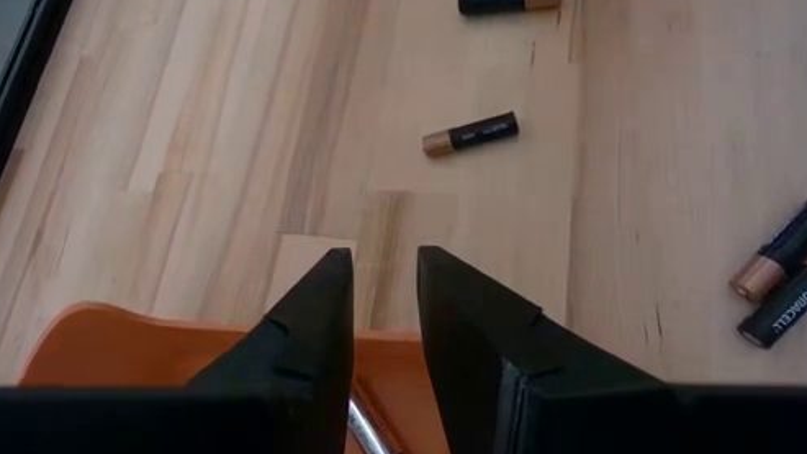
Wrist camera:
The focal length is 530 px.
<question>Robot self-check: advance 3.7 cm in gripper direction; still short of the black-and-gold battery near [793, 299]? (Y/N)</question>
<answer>Y.</answer>
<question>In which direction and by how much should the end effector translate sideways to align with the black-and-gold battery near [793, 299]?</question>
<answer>The lateral move that lines the hand up with the black-and-gold battery near [793, 299] is 5.6 in to the right.</answer>
